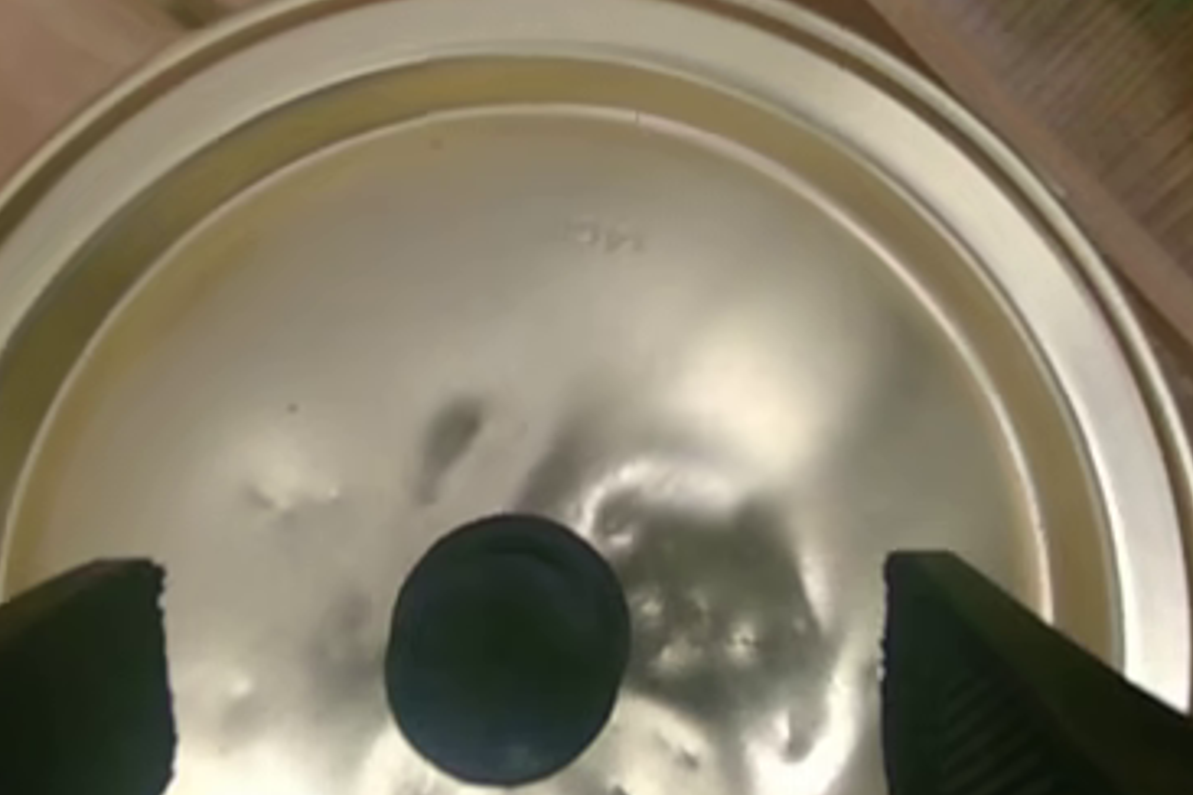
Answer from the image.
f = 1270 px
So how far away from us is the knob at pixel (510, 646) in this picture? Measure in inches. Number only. 5.1
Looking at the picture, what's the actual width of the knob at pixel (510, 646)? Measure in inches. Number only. 1.1
